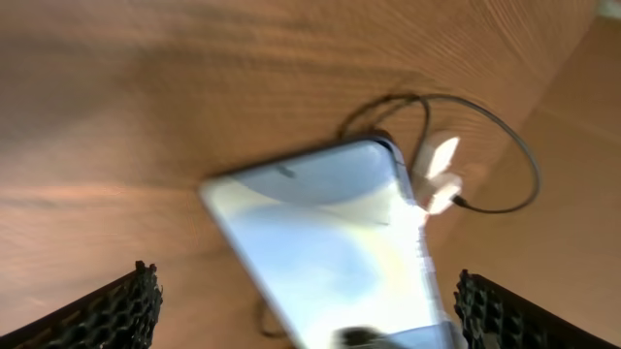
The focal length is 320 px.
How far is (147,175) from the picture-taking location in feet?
0.630

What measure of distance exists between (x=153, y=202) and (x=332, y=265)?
136 millimetres

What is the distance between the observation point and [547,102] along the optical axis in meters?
0.738

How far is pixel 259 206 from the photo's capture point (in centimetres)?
11.9

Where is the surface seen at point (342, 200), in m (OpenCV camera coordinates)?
(0.011, 0.009, 0.111)

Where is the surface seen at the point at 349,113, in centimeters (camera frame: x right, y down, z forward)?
(3.5, -5.6, 29.0)

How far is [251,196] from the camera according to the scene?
11.7 cm

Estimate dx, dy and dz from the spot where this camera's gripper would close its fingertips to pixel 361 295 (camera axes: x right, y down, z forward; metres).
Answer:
(0.023, 0.018, 0.041)

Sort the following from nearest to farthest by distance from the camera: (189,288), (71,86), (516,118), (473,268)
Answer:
1. (71,86)
2. (189,288)
3. (516,118)
4. (473,268)

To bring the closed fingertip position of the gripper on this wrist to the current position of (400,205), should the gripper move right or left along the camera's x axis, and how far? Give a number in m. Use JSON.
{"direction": "right", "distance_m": 0.032}

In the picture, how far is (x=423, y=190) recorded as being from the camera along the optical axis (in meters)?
0.456

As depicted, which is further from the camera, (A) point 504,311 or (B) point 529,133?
(B) point 529,133

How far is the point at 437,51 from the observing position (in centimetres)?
32.9

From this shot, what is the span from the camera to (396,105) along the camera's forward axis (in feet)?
1.093

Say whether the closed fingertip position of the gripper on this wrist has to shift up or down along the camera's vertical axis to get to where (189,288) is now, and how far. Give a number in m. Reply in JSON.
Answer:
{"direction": "down", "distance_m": 0.067}

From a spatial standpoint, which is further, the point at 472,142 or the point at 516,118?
the point at 516,118

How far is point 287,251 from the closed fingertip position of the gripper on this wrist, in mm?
36

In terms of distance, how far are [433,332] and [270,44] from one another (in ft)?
0.605

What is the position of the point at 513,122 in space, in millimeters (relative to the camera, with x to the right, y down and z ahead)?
(456, -118, 705)

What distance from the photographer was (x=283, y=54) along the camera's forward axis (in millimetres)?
208

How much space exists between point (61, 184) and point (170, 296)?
142 millimetres

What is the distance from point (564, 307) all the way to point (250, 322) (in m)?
0.770

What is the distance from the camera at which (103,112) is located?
157 millimetres

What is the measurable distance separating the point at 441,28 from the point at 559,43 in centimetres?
46.7

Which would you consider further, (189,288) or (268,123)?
(189,288)

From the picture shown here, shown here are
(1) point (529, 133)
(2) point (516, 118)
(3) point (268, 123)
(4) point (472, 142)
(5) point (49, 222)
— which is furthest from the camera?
(1) point (529, 133)

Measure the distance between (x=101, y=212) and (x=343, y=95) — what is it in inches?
7.70
